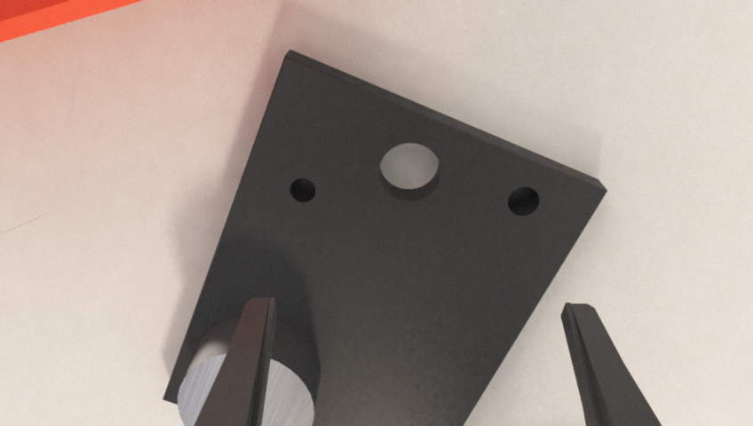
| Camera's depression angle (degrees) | 66 |
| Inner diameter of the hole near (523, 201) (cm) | 0.9 |
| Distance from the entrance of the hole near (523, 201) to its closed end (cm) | 0.8 |
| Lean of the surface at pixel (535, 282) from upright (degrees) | 90 |
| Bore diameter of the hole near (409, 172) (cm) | 1.8 |
